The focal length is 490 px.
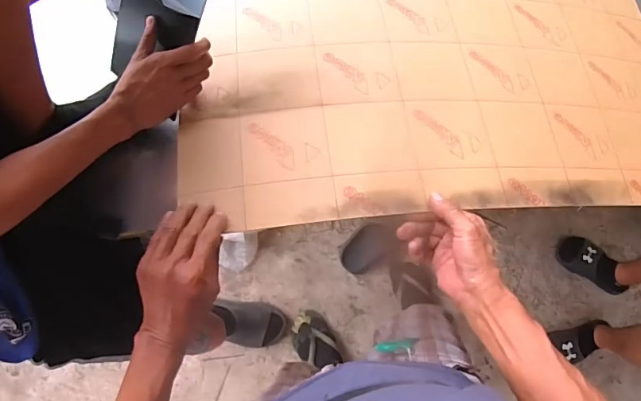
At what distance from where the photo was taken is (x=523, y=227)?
1378 millimetres

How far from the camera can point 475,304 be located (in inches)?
19.04

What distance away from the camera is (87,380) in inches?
49.54

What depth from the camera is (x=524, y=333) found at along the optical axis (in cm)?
43.6

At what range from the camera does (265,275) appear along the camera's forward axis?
1341mm

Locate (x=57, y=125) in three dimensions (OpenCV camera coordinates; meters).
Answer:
(-0.304, -0.104, 0.511)

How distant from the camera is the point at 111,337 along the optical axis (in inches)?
24.36

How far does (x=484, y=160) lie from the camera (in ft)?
1.86

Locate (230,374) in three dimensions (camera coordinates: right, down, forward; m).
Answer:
(-0.257, 0.477, 1.286)

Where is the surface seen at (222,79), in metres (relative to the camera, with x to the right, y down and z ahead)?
(-0.123, -0.157, 0.603)

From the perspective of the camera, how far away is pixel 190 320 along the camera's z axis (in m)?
0.46

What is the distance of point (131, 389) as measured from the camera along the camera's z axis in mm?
429
